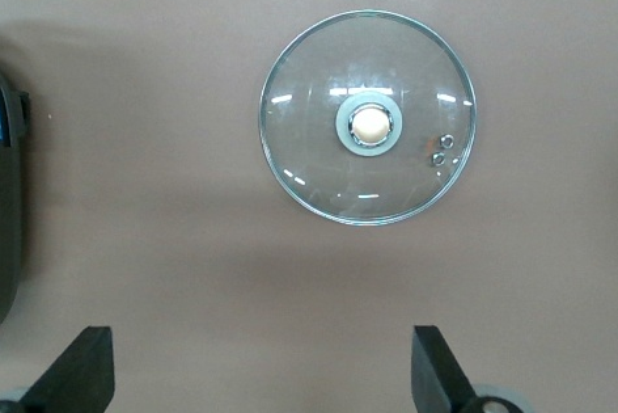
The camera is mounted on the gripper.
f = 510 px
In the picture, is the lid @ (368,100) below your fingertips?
No.
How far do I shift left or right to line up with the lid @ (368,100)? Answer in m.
That's 0.085m to the right.
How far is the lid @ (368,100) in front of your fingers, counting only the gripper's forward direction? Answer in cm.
It's 37.7cm.
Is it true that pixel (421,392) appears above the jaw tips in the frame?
No.
